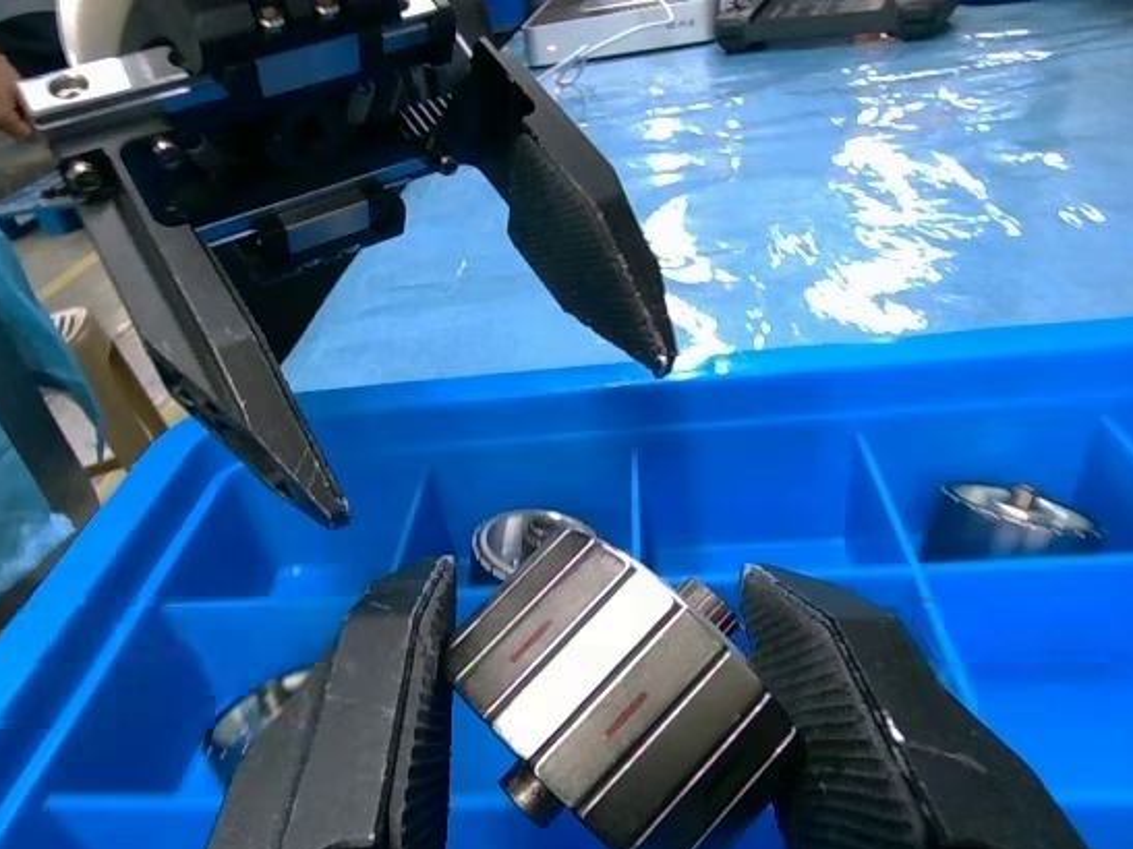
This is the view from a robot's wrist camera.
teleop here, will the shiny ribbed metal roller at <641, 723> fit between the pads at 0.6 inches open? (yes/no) No.
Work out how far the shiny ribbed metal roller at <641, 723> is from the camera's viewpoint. 7.8 centimeters.
